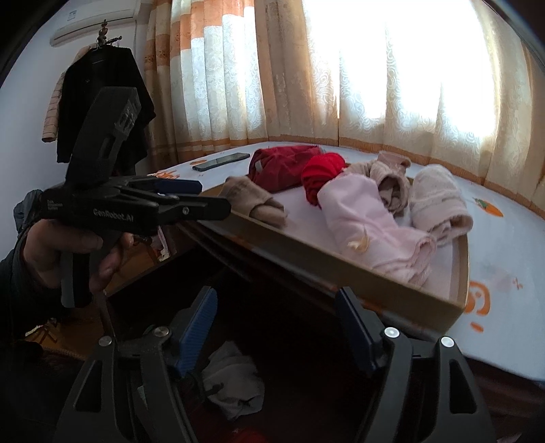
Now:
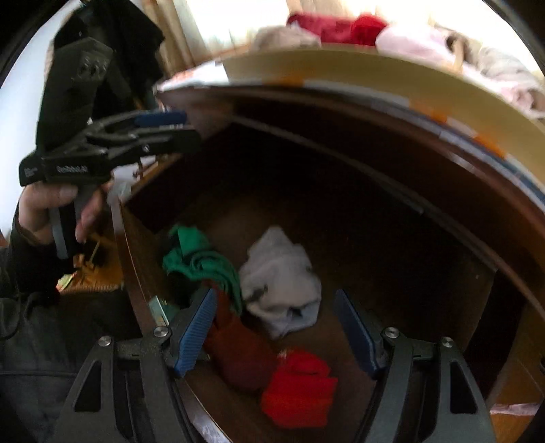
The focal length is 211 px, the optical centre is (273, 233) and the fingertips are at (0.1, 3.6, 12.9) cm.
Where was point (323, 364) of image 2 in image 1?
[264, 439]
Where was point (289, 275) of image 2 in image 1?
[239, 377]
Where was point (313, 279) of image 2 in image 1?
[258, 382]
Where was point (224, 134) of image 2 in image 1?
[189, 254]
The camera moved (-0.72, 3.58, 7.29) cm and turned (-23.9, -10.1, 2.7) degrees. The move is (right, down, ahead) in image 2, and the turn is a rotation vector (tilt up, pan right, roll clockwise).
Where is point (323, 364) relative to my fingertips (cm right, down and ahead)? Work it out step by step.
Match in image 1: (264, 439)
Lens distortion: too large to triangulate
Estimated depth ≈ 14.4 cm
Right of the camera ≈ 4.1 cm
Down from the camera ≈ 10.7 cm
Offset = (right, down, depth) − fingertips = (4.1, 10.7, 14.4) − (0.1, 3.6, 12.9) = (4.0, 7.1, 1.5) cm
If I closed now, would that point be between the fingertips? no
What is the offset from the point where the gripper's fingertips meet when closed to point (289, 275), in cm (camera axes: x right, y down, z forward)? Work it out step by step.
Match in image 1: (239, 377)
Lens distortion: too large to triangulate
Estimated depth ≈ 18.4 cm
Right of the camera = (x − centre x) × depth ÷ focal length = (289 − 273) × 18.4 ÷ 211 = 1.4 cm
Down from the camera = (y − centre y) × depth ÷ focal length = (275 − 233) × 18.4 ÷ 211 = 3.7 cm
Offset = (right, down, depth) − fingertips = (1.4, 3.7, 18.4) − (0.1, 3.6, 12.9) = (1.3, 0.1, 5.5) cm
If I closed now, would that point be between the fingertips? no
